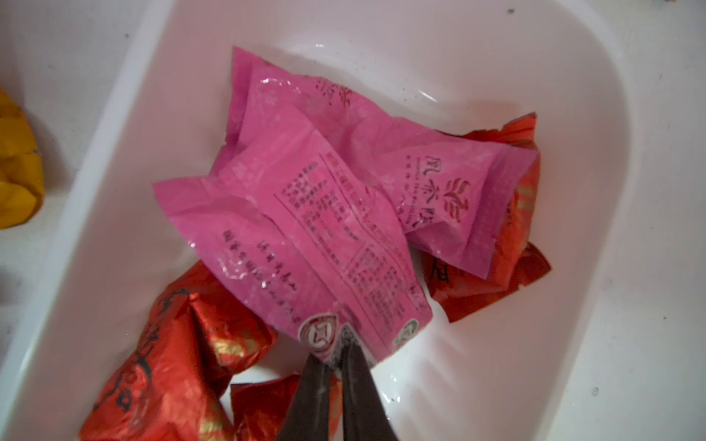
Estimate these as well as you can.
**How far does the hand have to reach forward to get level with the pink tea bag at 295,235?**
0.8 centimetres

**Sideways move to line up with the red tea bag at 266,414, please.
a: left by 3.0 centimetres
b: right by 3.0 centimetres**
a

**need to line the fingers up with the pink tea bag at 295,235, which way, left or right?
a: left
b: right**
a

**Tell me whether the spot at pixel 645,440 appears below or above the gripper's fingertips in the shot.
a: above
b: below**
b

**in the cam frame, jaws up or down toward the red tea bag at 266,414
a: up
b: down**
b

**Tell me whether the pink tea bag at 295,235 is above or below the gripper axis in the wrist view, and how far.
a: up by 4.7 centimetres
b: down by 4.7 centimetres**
a

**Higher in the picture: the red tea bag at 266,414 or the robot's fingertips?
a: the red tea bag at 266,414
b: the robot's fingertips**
b

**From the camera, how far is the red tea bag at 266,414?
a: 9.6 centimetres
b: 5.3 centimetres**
a

